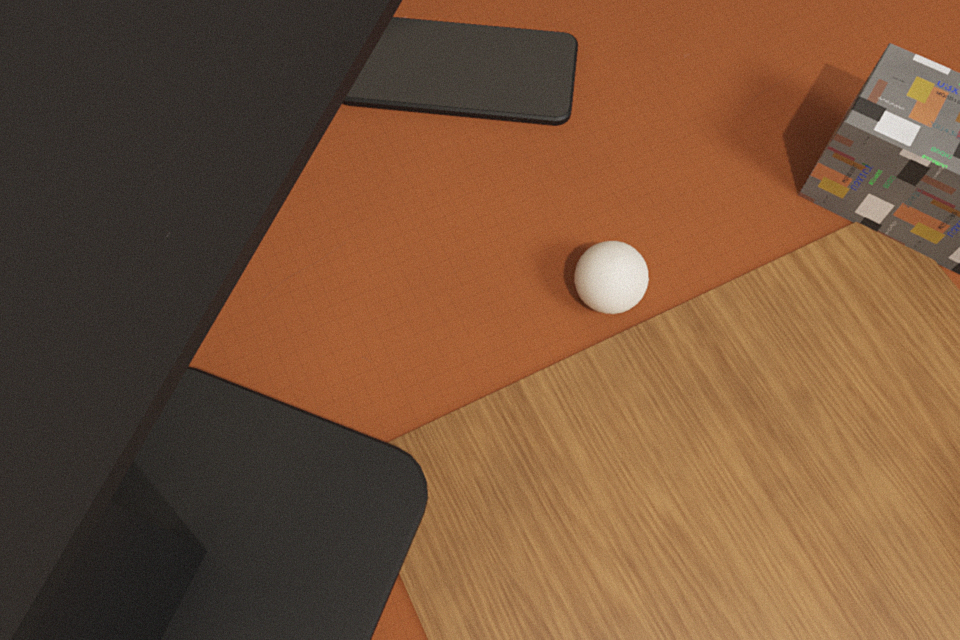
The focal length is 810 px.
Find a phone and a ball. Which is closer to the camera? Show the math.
Phone: at (470, 72), depth ≈ 52.8 cm
Ball: at (611, 277), depth ≈ 43.1 cm
Compare the depths: 43.1 < 52.8
Closer: ball
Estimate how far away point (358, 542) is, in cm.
39.9
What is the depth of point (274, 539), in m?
0.400
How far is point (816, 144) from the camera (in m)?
0.512
